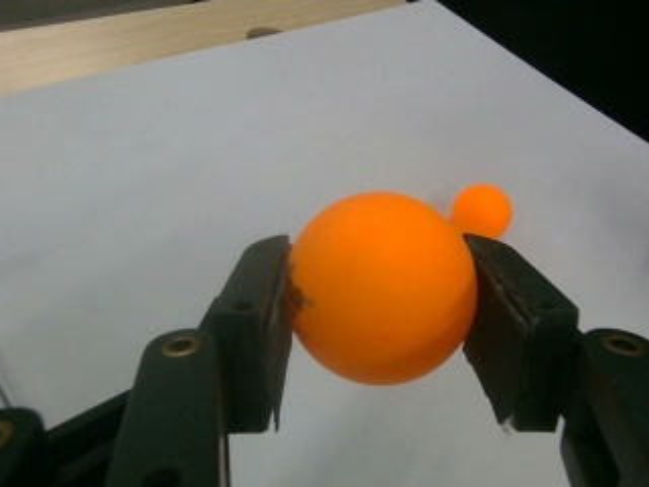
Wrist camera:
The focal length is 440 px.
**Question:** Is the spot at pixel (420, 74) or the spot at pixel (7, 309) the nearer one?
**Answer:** The spot at pixel (7, 309)

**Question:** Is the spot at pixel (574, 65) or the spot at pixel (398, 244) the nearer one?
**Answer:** The spot at pixel (398, 244)

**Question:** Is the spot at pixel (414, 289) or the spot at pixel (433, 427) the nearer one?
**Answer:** The spot at pixel (414, 289)

